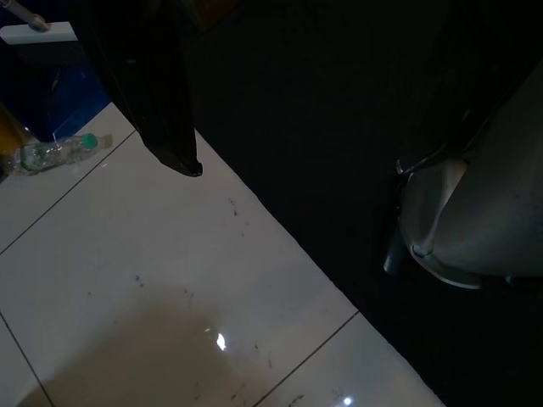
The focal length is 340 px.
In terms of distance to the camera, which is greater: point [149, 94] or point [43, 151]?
Between point [149, 94] and point [43, 151], the greater distance from the camera belongs to point [43, 151].
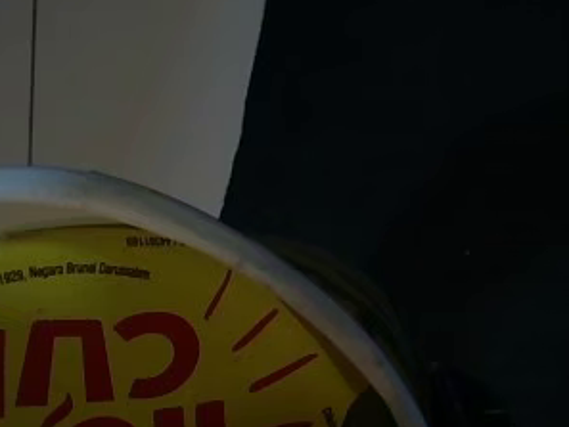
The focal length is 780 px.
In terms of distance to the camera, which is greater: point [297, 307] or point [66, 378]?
Between point [297, 307] and point [66, 378], the greater distance from the camera belongs to point [66, 378].
